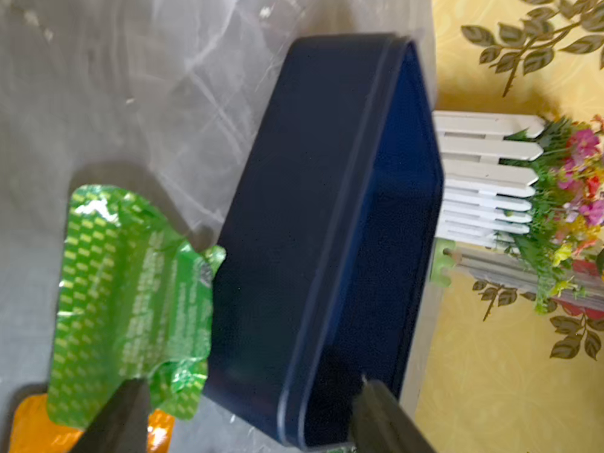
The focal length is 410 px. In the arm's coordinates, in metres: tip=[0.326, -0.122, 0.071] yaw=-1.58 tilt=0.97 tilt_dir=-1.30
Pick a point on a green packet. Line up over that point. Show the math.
Green packet: at (131, 305)
Where the gripper would land: (121, 334)
Gap right in the picture ≈ 0.005 m
Gap up in the picture ≈ 0.006 m
Picture right, in the arm's axes = (cos(yaw), sin(yaw)) = (cos(-1.58), sin(-1.58)) = (-0.009, -1.000)
Picture up, in the arm's axes = (-sin(yaw), cos(yaw)) = (1.000, -0.009)
Move = gap right × picture right + gap up × picture up = 0.005 × (-0.009, -1.000) + 0.006 × (1.000, -0.009) = (0.006, -0.005) m
Target = tip + move = (0.326, -0.122) + (0.006, -0.005) = (0.332, -0.127) m
Distance to move = √(0.006² + (-0.005)²) = 0.008 m
Lined up to begin with (within 0.02 m)? 0.008 < 0.02, so yes
